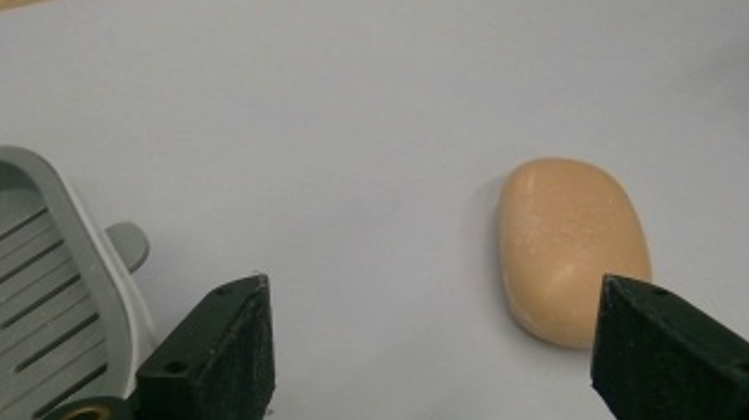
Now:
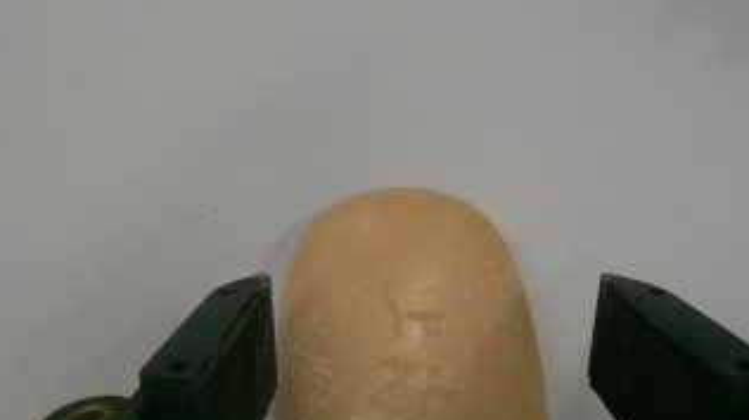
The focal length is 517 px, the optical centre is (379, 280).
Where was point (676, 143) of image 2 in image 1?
[720, 171]
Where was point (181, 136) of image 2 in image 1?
[418, 128]
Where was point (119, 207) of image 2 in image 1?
[385, 157]
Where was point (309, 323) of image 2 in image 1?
[520, 206]
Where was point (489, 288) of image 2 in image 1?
[619, 201]
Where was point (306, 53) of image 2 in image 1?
[490, 97]
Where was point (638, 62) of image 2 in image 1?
[696, 128]
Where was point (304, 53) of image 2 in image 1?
[489, 97]
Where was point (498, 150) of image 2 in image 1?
[610, 160]
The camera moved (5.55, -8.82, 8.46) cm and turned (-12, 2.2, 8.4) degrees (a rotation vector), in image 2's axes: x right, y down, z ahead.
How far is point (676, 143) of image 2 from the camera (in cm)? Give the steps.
In image 1: (720, 171)
Lens distortion: small
With the camera's turn undone = (720, 171) rotated by (12, -2.2, -8.4) degrees = (689, 4)
Parallax in y = 4 − 143 = -139 px
Pixels from centre = 4 − 280 = -276 px
Depth = (focal length × move down − pixels from centre × move ahead) ÷ parallax = (517 × (-8.82) − (-276) × 8.46) ÷ (-139) = (-4559.94 − (-2334.96)) ÷ (-139) = -2224.98 ÷ (-139) = 16.0 cm
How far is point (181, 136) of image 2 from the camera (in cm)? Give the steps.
In image 1: (418, 128)
Lens distortion: small
With the camera's turn undone = (418, 128) rotated by (12, -2.2, -8.4) degrees = (368, -2)
Parallax in x = 368 − 181 = 187 px
Pixels from centre = 368 − 379 = -11 px
Depth = (focal length × move right − pixels from centre × move ahead) ÷ parallax = (517 × 5.55 − (-11) × 8.46) ÷ 187 = (2869.35 − (-93.06)) ÷ 187 = 2962.41 ÷ 187 = 15.8 cm
